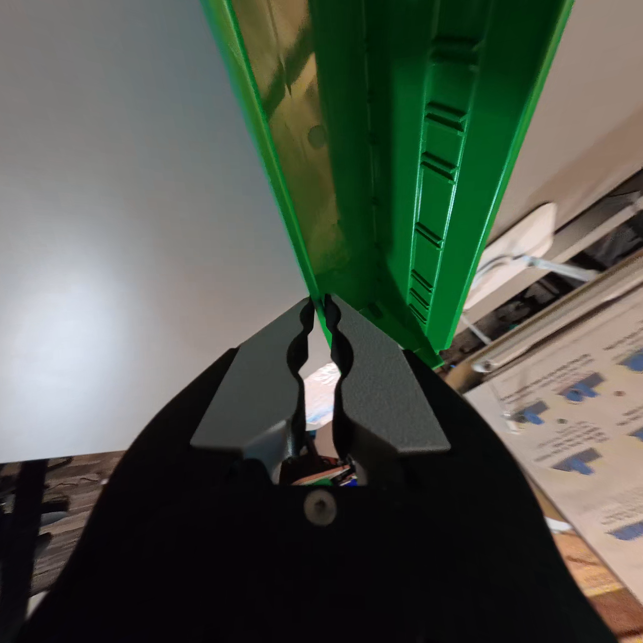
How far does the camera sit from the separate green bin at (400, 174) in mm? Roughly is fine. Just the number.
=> 177
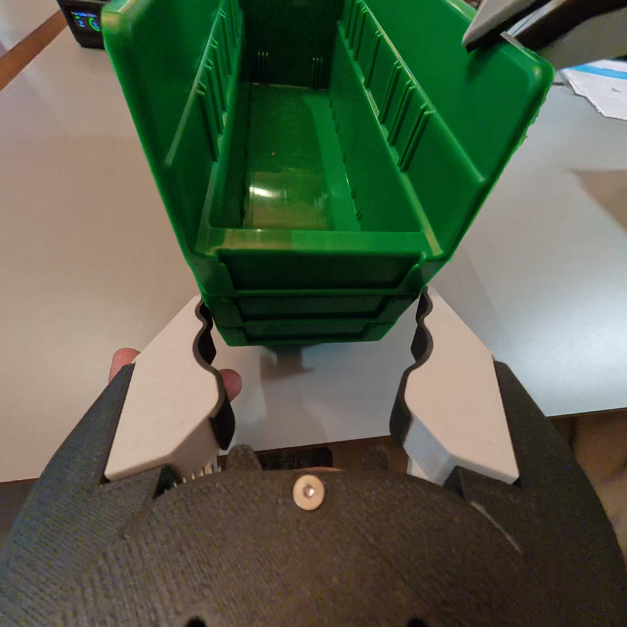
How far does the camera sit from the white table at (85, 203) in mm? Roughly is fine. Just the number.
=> 238
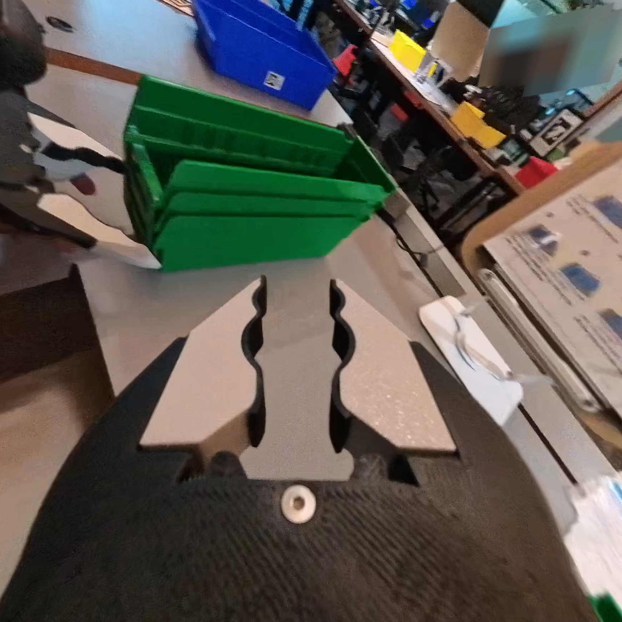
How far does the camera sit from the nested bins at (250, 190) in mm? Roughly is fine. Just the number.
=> 260
